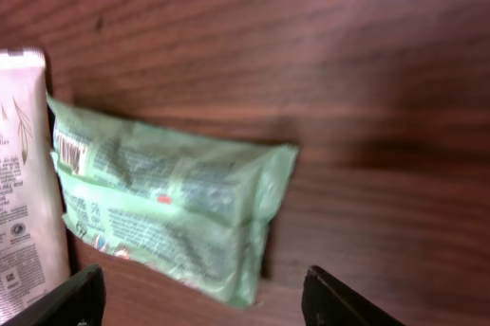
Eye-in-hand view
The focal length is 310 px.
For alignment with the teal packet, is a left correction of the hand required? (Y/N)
Y
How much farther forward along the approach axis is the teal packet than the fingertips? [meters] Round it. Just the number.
0.05
